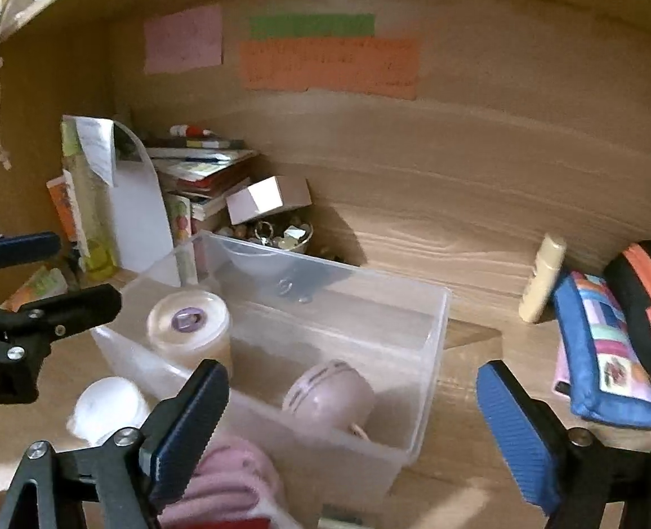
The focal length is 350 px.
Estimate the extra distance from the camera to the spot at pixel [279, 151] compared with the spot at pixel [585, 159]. Approximately 13.2 cm
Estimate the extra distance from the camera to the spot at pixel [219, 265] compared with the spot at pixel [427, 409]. Approximately 19.3 cm
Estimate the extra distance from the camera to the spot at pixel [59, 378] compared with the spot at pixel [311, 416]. Approximately 7.1 cm
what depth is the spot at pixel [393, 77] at Approximately 31.8 cm
